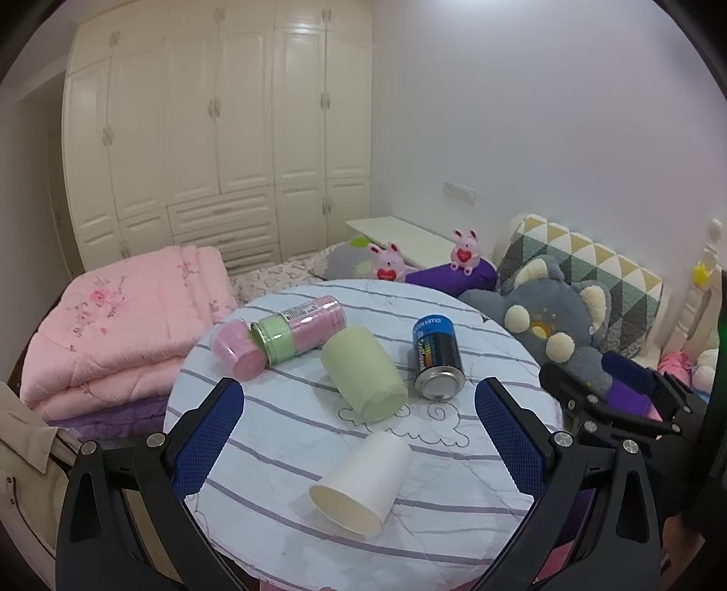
[request] Estimate how far from the lens the surface at column 473, row 297 is.
[reply] The distance between the lens and the surface at column 473, row 297 is 901 millimeters.
[request] What's the extra depth of the surface at column 349, row 62 beyond the surface at column 289, row 311?
[reply] Behind the surface at column 289, row 311, at a greater camera distance, sits the surface at column 349, row 62, by 1171 millimeters.
[request] What's the as-the-crow-flies distance from the surface at column 261, row 406 to the surface at column 289, row 311?
[reply] The straight-line distance between the surface at column 261, row 406 and the surface at column 289, row 311 is 139 millimeters.
[request] Depth reading at the surface at column 261, row 406?
[reply] The distance between the lens and the surface at column 261, row 406 is 322 millimeters.
